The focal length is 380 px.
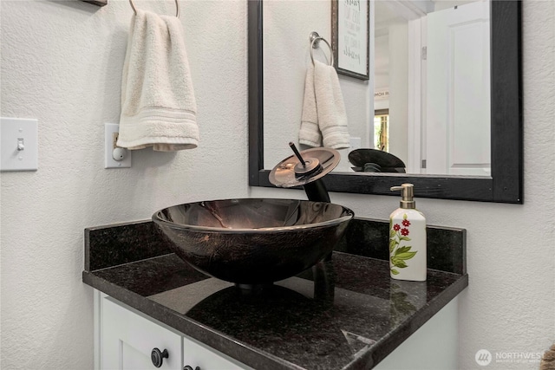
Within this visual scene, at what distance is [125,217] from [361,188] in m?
0.66

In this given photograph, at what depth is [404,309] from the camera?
0.69m

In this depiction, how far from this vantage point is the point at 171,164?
1.13 metres

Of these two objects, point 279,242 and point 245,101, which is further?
point 245,101

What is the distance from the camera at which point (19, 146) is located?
0.83m

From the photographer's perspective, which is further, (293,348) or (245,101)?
(245,101)

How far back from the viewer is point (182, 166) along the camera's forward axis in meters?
1.16

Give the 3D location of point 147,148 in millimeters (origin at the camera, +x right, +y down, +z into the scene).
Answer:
(-368, -104, 1077)

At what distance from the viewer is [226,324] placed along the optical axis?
0.65 meters

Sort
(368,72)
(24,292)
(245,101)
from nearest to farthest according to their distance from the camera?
(24,292)
(368,72)
(245,101)

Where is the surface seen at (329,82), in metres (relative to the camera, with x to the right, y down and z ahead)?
(0.16, -0.32, 1.19)

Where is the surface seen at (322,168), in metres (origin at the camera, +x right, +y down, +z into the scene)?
(0.11, -0.04, 0.97)

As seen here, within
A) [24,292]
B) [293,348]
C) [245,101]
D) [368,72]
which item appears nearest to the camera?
[293,348]

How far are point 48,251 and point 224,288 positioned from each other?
1.43 ft

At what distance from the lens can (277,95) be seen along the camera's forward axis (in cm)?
130

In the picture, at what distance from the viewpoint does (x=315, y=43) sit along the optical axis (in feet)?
4.05

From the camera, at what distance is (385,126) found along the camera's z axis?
1039 millimetres

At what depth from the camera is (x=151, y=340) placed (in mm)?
778

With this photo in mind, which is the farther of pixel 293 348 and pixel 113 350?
pixel 113 350

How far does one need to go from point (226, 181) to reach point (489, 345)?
866 millimetres

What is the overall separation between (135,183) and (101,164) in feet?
0.36

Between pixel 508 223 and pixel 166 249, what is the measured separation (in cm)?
89

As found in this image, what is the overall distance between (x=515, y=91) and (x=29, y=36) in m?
1.07
